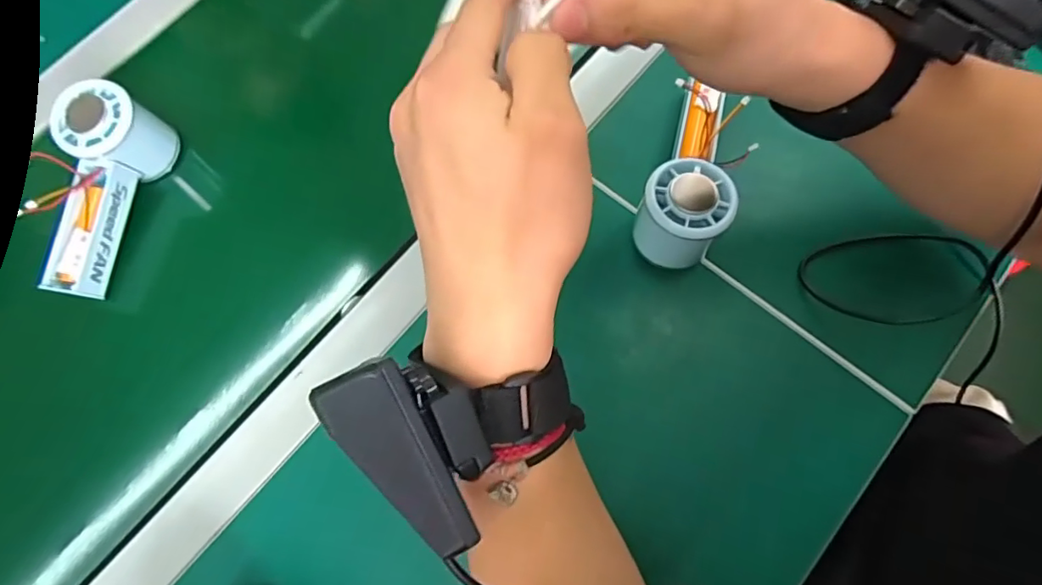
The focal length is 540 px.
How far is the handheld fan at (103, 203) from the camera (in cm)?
40.3
